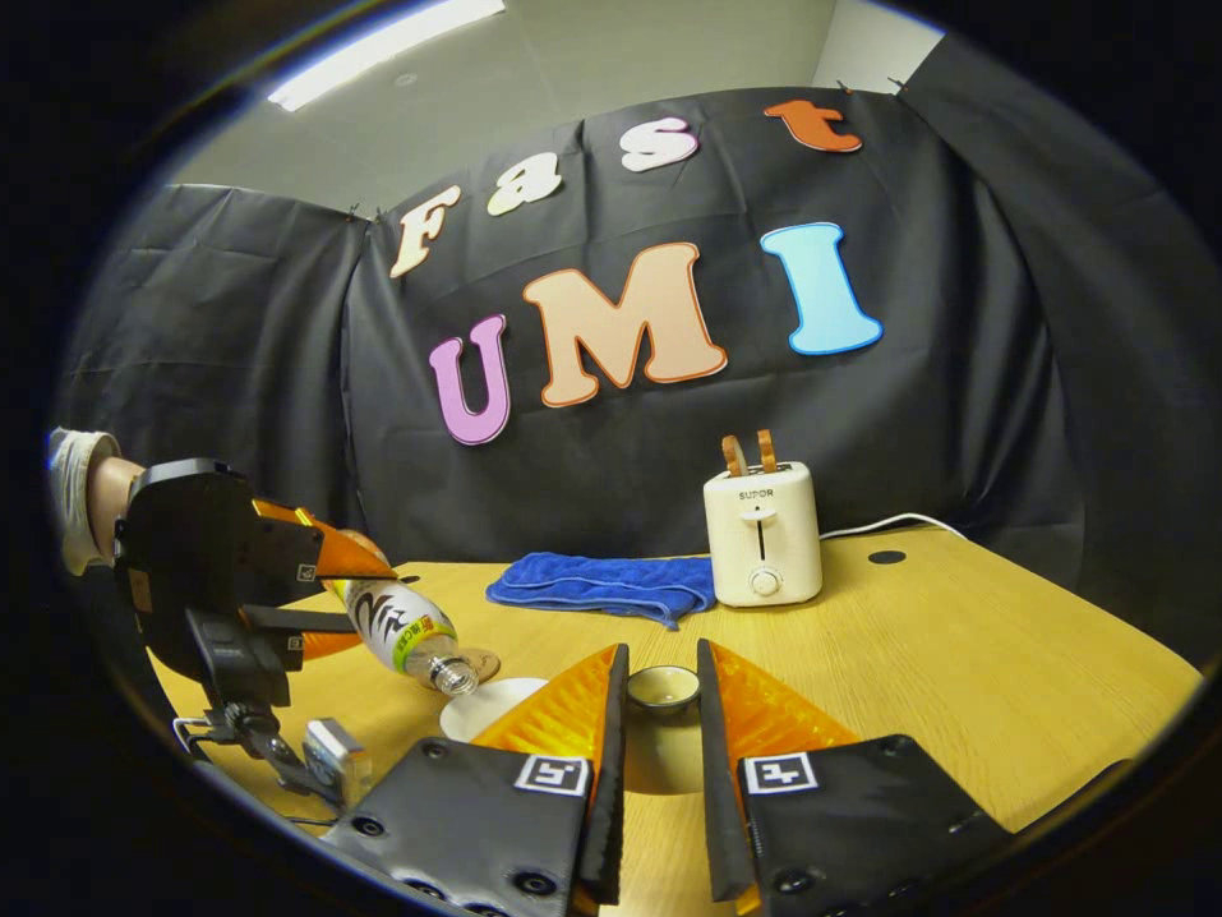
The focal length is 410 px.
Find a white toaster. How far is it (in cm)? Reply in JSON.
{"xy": [756, 502], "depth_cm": 42.0}
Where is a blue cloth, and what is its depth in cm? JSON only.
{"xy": [659, 589], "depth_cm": 47.7}
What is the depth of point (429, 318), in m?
0.931
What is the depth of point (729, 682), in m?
0.112
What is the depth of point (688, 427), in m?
0.752
